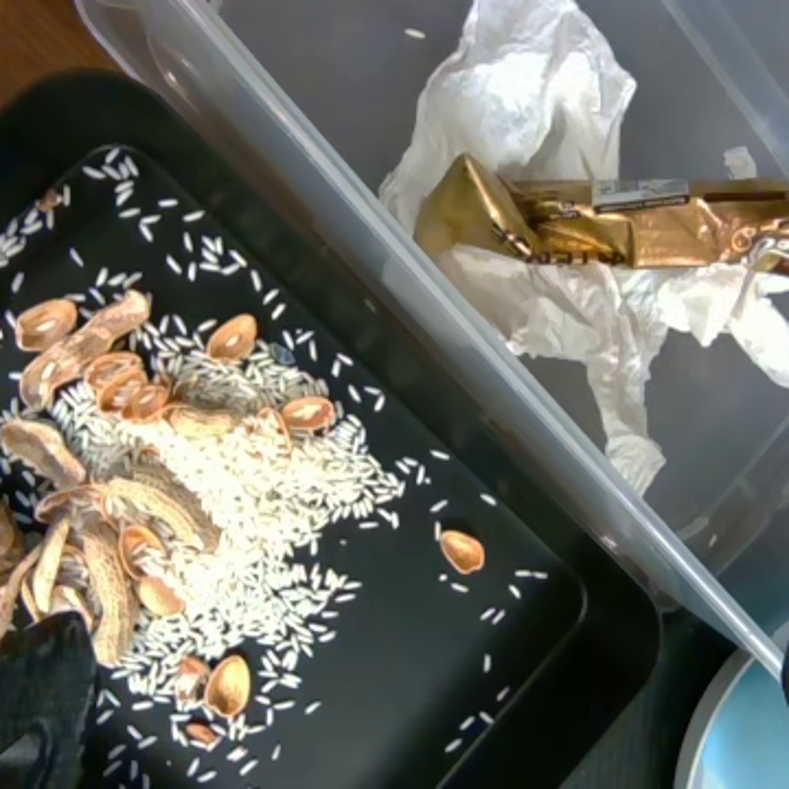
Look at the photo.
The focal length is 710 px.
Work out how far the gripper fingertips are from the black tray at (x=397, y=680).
Approximately 19.2cm
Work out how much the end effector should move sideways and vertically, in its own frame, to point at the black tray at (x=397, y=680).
Left: 1.8cm, then down: 14.4cm
